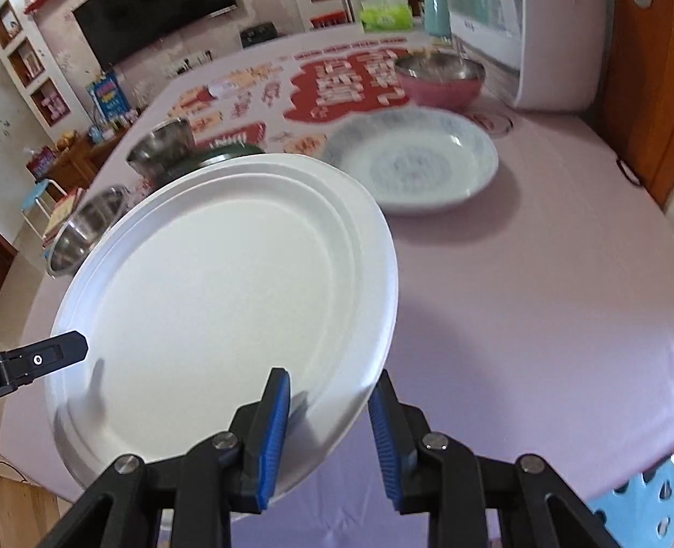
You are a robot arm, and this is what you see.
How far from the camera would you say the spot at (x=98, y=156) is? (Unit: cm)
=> The camera is 187.1 centimetres from the spot at (x=98, y=156).
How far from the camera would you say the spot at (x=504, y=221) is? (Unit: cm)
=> The camera is 27.1 centimetres from the spot at (x=504, y=221).
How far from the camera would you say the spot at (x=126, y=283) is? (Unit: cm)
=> The camera is 19.5 centimetres from the spot at (x=126, y=283).
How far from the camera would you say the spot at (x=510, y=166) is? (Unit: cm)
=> The camera is 31.2 centimetres from the spot at (x=510, y=166).
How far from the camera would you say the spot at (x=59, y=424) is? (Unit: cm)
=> The camera is 12.1 centimetres from the spot at (x=59, y=424).
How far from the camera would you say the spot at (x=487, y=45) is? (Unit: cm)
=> The camera is 34.0 centimetres from the spot at (x=487, y=45).
